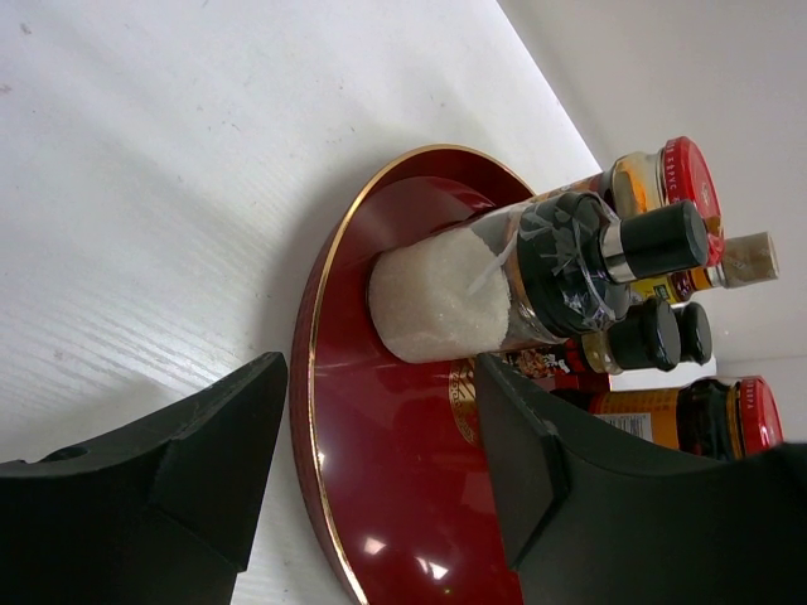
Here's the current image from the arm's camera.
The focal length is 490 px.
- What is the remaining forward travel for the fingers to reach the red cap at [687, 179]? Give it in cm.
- About 10.5 cm.
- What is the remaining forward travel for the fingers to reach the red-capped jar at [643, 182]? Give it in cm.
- About 11.5 cm.
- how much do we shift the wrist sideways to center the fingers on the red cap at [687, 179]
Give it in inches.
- 5.5 in right, approximately.
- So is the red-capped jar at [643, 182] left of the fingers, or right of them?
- Right.
